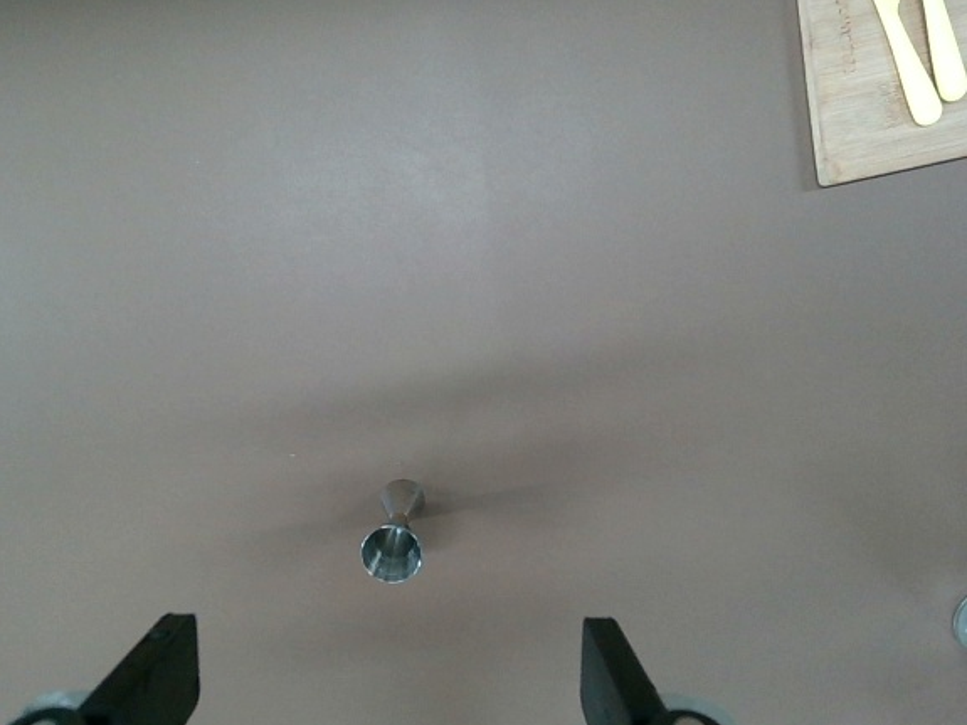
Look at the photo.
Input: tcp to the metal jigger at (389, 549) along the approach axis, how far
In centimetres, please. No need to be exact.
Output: roughly 34 centimetres
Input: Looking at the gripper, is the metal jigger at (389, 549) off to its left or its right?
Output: left
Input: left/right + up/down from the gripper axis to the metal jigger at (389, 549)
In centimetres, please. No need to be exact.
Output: left by 3 centimetres, then down by 10 centimetres
